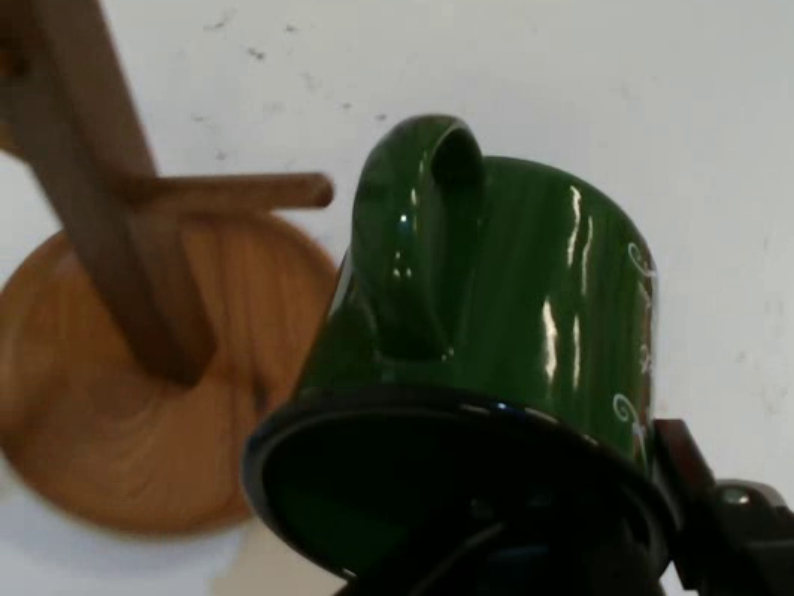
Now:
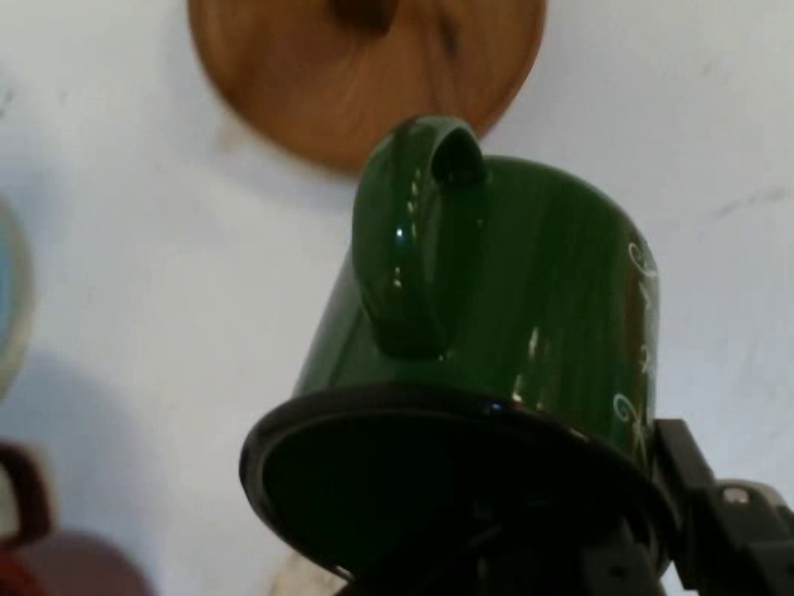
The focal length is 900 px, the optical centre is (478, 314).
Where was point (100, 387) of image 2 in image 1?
out of view
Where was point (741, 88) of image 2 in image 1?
hidden
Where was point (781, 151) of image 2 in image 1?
hidden
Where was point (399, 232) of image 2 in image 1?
moved
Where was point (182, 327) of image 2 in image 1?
out of view
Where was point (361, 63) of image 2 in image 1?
[162, 418]
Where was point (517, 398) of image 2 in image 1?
moved
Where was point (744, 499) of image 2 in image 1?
on the gripper
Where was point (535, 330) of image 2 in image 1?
moved
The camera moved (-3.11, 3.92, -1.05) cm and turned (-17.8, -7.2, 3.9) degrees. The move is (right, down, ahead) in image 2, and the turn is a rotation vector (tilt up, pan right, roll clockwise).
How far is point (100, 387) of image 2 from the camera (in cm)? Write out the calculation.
Match in image 1: out of view, so can't triangulate
Depth ≈ 37.3 cm
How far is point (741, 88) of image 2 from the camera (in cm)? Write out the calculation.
Match in image 1: hidden, so can't triangulate
Depth ≈ 38.3 cm
